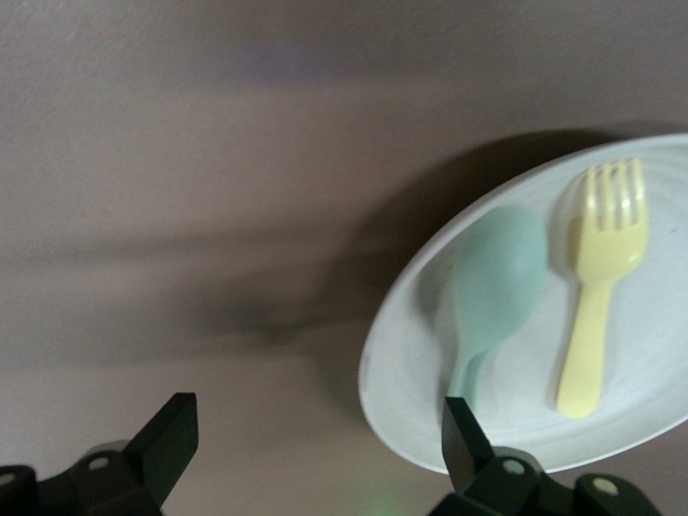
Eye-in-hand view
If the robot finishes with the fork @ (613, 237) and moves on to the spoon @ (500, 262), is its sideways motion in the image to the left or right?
Left.
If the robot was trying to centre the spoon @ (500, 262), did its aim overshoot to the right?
No.
